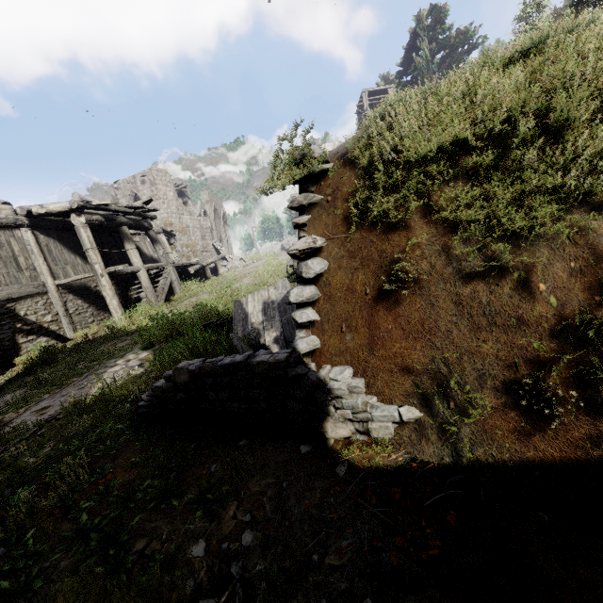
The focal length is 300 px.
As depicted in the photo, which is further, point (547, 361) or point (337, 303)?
point (337, 303)

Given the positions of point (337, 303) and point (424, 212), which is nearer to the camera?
point (424, 212)

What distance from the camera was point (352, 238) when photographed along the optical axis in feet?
10.5

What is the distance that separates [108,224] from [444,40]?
117ft

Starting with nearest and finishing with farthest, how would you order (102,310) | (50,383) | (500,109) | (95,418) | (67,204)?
(500,109), (95,418), (50,383), (67,204), (102,310)

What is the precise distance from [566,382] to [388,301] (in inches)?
57.0

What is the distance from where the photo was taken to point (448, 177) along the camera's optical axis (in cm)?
279

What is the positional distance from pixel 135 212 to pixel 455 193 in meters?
15.1

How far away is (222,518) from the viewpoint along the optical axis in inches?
99.5

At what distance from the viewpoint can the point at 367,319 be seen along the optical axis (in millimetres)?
3125

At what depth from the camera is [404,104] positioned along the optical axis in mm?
3213

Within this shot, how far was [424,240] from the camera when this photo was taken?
2.82 meters

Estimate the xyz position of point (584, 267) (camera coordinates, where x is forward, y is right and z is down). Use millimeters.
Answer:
(2174, 2041, -248)

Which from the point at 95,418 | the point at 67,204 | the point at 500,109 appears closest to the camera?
the point at 500,109

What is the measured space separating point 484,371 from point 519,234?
1.14m

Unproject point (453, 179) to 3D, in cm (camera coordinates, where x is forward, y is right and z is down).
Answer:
(276, 139, -112)

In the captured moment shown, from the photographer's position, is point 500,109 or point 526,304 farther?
point 500,109

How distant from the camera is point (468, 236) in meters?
2.62

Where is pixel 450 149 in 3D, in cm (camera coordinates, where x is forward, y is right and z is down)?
(270, 134, -136)

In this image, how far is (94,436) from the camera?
4.18 metres

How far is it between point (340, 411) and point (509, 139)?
112 inches

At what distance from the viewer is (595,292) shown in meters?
2.12

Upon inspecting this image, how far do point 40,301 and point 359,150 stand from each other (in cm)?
1298
